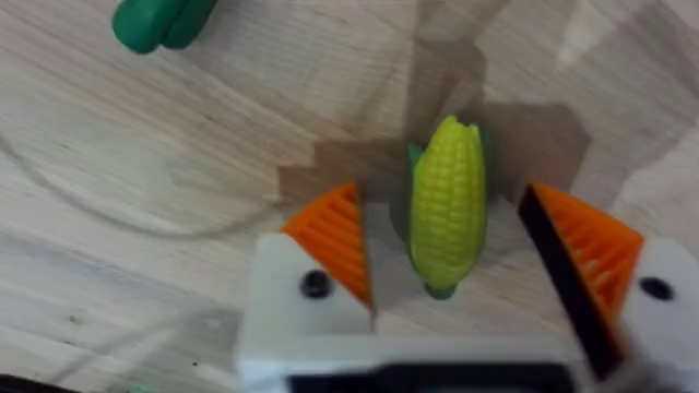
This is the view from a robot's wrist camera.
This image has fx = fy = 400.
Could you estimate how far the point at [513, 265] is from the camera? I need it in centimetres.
22.5cm
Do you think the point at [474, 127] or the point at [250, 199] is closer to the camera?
The point at [474, 127]
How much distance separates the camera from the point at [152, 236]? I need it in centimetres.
21.2cm
